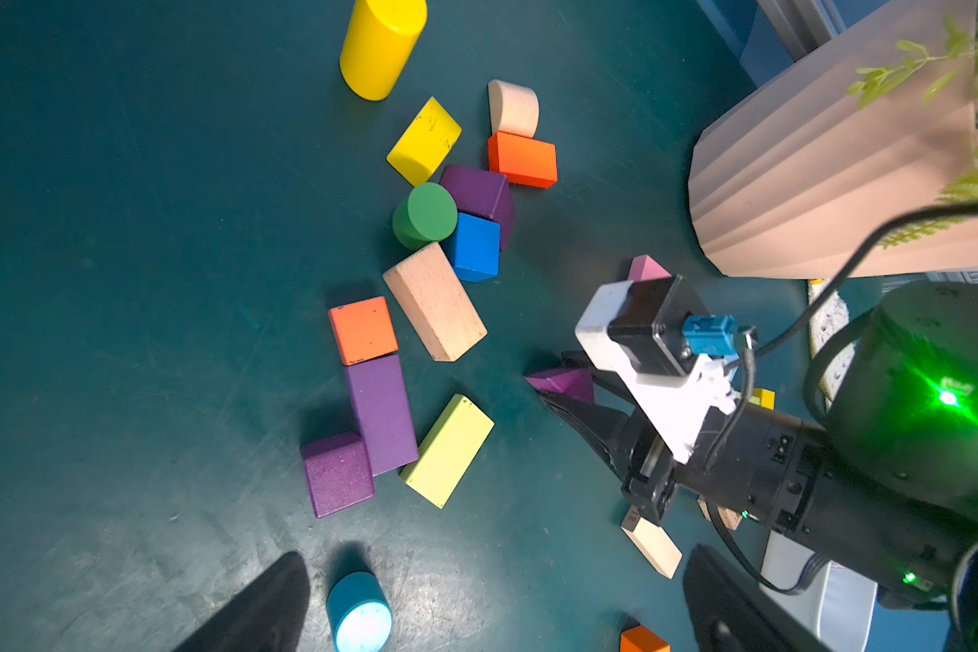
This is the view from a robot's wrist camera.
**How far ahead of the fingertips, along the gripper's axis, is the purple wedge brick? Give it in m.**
0.164 metres

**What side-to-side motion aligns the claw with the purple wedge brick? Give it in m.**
right: 0.049 metres

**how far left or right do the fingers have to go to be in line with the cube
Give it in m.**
left: 0.078 metres

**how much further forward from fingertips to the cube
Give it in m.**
0.080 metres

